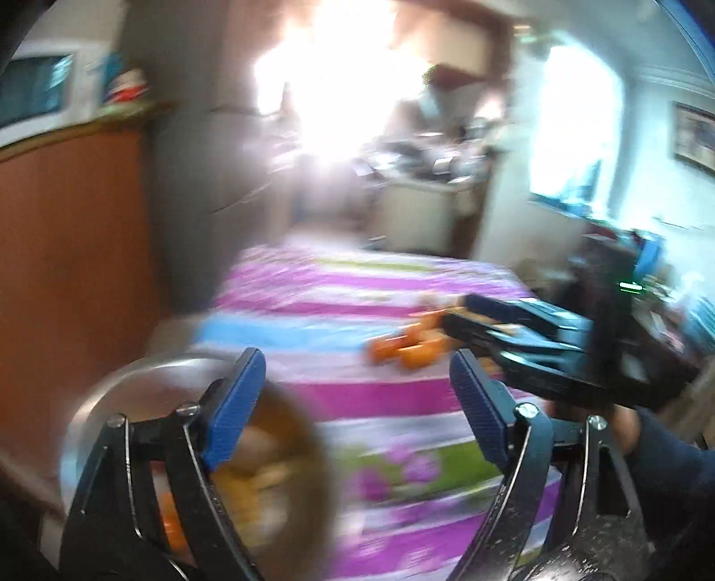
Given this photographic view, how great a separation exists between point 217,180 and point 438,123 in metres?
1.998

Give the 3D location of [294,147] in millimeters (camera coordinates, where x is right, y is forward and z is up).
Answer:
(-675, 2785, 1549)

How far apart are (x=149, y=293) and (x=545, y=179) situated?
2469 mm

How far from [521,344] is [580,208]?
230.0 centimetres

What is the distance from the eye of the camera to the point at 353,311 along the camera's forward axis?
20.86 inches

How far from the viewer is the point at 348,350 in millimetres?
437

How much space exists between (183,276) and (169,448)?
1051 mm

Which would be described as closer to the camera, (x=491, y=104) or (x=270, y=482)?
(x=270, y=482)

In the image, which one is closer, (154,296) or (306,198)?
(154,296)

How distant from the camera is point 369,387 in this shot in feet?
1.232

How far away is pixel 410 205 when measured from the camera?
5.823ft

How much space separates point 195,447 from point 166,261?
105.5cm

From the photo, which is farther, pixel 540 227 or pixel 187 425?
pixel 540 227

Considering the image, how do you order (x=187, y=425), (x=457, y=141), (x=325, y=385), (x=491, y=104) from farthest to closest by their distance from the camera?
(x=457, y=141)
(x=491, y=104)
(x=325, y=385)
(x=187, y=425)

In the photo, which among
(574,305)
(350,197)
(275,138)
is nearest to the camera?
(574,305)

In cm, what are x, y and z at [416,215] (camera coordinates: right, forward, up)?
(43.1, 180.7, 47.1)

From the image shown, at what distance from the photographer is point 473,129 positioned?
1435 millimetres

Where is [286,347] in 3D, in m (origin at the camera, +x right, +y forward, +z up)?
(-0.109, 0.423, -0.102)

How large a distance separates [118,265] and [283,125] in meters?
3.079

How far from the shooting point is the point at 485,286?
27.50 inches

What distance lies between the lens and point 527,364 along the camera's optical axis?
0.160 metres

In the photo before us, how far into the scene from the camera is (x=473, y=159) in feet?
5.055

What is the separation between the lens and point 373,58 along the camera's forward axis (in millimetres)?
2615
